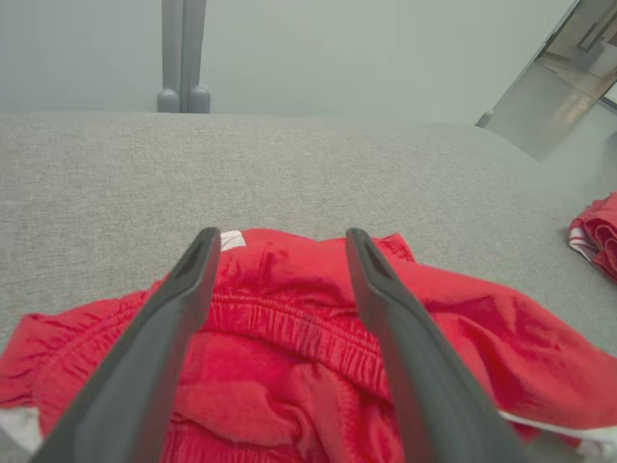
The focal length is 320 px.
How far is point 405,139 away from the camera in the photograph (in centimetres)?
42.7

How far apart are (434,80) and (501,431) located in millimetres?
976

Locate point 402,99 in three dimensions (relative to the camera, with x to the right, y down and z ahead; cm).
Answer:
(25.5, -36.1, 87.6)

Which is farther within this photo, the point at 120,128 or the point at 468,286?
the point at 120,128

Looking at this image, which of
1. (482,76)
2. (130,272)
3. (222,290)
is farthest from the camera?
(482,76)

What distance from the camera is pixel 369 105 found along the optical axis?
0.843 metres

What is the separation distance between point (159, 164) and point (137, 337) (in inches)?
8.25

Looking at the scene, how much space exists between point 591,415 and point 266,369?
0.480ft

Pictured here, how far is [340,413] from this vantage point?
0.426 feet

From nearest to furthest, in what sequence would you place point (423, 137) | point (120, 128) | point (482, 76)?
1. point (120, 128)
2. point (423, 137)
3. point (482, 76)

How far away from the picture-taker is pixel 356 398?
0.137m

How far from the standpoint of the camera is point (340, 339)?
14.2 cm

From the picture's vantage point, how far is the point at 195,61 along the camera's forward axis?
0.556 m

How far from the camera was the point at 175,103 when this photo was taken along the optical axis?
0.585m

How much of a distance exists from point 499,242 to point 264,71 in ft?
1.786

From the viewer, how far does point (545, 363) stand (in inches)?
6.20

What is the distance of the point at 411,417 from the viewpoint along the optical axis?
6.7 cm

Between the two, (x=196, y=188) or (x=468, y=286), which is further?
(x=196, y=188)

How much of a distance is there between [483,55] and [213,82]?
29.08 inches

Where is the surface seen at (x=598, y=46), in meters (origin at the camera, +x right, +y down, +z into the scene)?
(3.249, -2.068, 3.600)

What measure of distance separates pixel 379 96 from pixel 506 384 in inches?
31.74

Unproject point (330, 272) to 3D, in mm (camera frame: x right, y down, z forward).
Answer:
(10, 19, 150)

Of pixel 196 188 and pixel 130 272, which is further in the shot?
pixel 196 188
